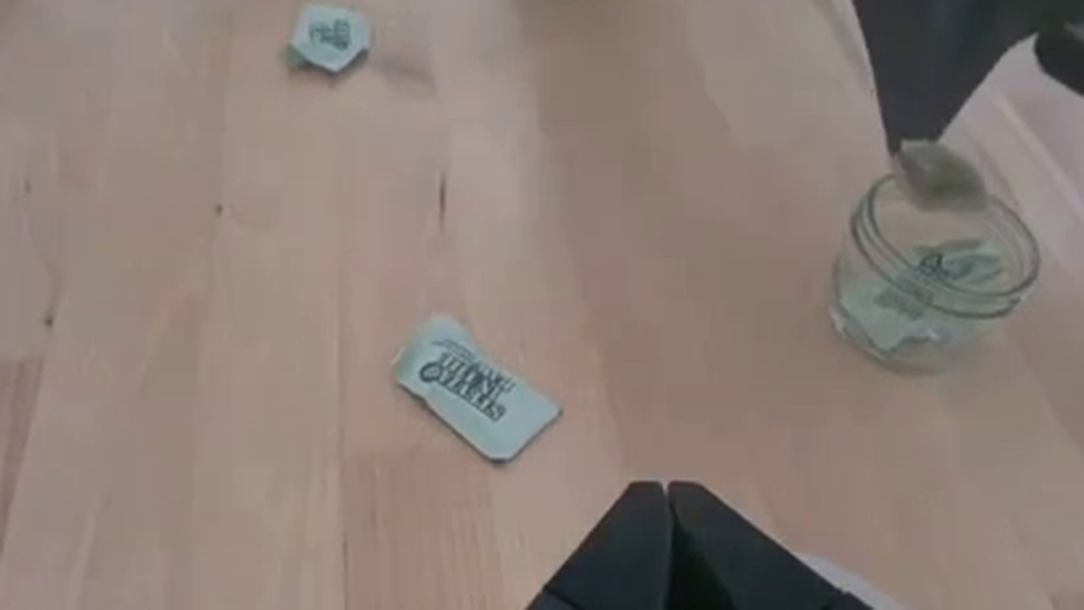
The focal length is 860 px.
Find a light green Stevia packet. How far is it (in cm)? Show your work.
Position in the image: (493, 408)
Opposite edges: (412, 340), (530, 438)
Size in the image = sqrt((530 - 412)^2 + (438 - 340)^2) = 153 px
True size ≈ 5.6 cm
Depth = focal length * true size / size in the image = 860 * 5.6 / 153 = 31.5 cm
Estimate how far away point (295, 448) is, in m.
0.274
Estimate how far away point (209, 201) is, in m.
0.333
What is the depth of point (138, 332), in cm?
29.0
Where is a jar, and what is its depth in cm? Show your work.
Position in the image: (937, 264)
Opposite edges: (849, 235), (1009, 315)
Size in the image = sqrt((1009 - 849)^2 + (315 - 235)^2) = 179 px
True size ≈ 6.6 cm
Depth = focal length * true size / size in the image = 860 * 6.6 / 179 = 31.7 cm
